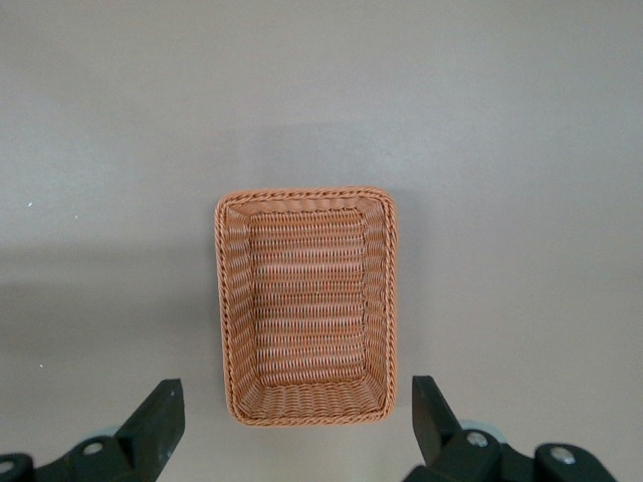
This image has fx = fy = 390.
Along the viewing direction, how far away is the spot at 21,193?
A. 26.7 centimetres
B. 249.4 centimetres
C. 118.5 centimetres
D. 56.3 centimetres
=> D.
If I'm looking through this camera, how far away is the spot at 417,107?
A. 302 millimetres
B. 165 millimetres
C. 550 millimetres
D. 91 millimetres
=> C.
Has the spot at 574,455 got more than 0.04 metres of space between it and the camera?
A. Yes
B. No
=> A.
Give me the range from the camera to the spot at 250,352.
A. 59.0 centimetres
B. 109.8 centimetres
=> A.
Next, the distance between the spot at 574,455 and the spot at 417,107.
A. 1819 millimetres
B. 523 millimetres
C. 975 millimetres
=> B.
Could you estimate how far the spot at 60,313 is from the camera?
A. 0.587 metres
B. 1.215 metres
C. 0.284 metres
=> A.
